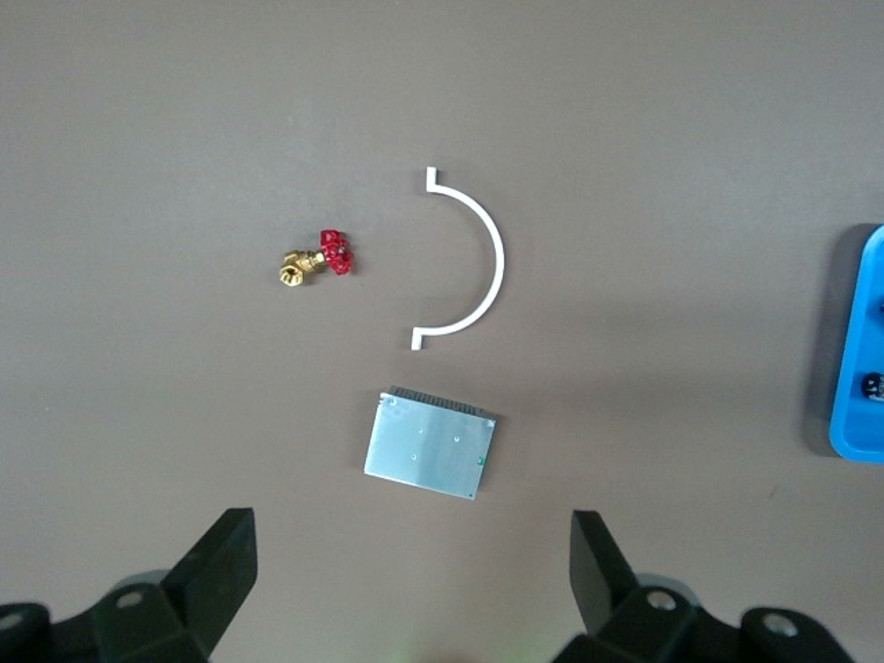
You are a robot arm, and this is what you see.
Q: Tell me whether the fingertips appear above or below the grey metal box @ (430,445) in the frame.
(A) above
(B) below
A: B
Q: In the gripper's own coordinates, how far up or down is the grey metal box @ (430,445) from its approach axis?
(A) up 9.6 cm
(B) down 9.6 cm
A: B
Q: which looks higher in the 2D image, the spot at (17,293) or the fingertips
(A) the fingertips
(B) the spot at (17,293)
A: B
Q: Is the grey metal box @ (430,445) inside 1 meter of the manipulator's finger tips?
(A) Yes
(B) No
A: A
